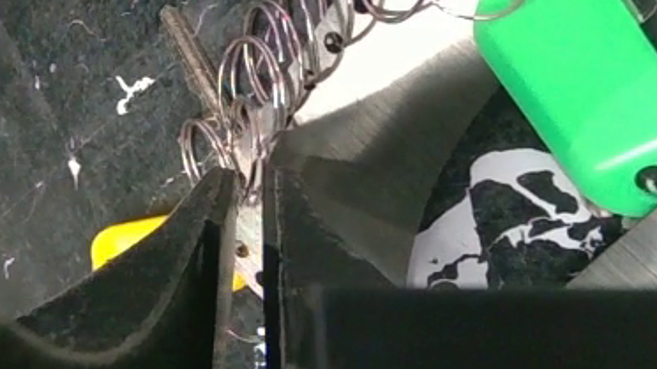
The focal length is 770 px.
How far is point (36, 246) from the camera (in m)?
0.229
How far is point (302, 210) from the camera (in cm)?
11.7
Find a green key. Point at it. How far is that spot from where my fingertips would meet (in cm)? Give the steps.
Where the fingertips would meet: pixel (245, 183), depth ≈ 14.9 cm
Green key: pixel (567, 50), depth ≈ 11.9 cm
Forward = object depth - fingertip depth = 11.9 - 14.9 = -3.0 cm
Right of the fingertips ≈ 5.2 cm
Down from the fingertips ≈ -2.4 cm
Total distance = √(forward² + right² + down²) = √((-3.0)² + 5.2² + (-2.4)²) = 6.5 cm
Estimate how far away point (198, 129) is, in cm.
18.0
